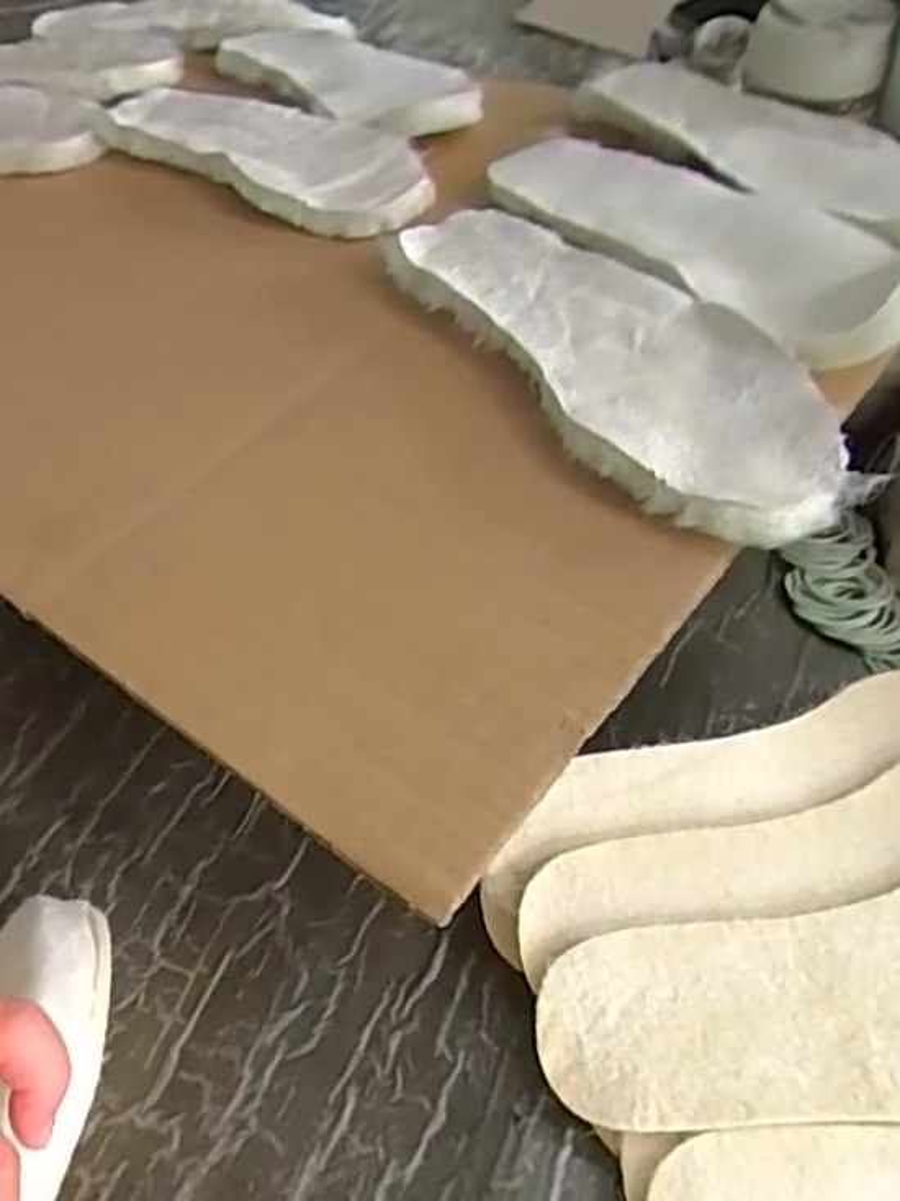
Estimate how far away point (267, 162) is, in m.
0.593
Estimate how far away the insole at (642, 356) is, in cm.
42.3
